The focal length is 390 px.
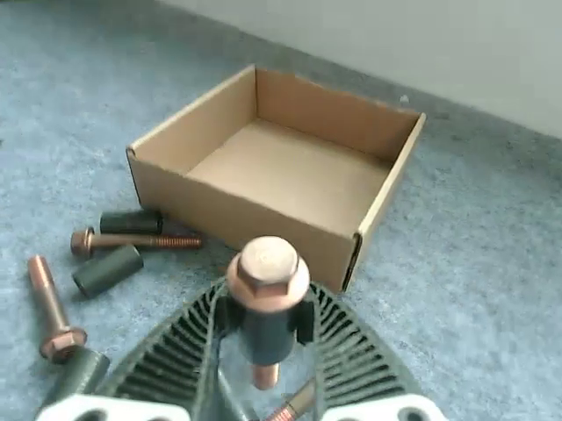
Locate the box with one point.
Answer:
(228,210)

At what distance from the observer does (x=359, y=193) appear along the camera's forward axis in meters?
0.303

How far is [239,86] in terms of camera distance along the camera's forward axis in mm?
326

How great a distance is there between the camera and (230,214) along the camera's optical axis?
235 mm

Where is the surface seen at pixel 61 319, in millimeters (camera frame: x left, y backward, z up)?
(115, -199, -55)

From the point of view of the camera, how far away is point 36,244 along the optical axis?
244 mm

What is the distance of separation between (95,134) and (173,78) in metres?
0.122

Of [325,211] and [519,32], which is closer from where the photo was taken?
[325,211]

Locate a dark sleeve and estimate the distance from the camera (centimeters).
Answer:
(263, 331), 11.1 centimeters

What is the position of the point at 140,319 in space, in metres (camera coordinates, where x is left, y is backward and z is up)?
(0.080, -0.213, -0.059)

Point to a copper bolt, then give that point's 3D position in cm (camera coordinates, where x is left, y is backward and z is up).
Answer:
(267, 270), at (0.6, -10.5, -1.6)

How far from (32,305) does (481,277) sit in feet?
0.868

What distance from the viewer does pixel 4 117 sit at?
0.341 m

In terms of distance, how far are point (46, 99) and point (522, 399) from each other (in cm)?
43.1

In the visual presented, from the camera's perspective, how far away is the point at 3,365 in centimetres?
18.9

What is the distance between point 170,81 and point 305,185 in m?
0.210

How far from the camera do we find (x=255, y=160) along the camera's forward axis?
0.321 meters

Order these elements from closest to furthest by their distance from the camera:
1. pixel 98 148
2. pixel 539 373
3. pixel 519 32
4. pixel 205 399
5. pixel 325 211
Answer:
pixel 205 399, pixel 539 373, pixel 325 211, pixel 98 148, pixel 519 32

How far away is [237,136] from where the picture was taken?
342 mm

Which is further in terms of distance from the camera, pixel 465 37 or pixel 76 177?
pixel 465 37
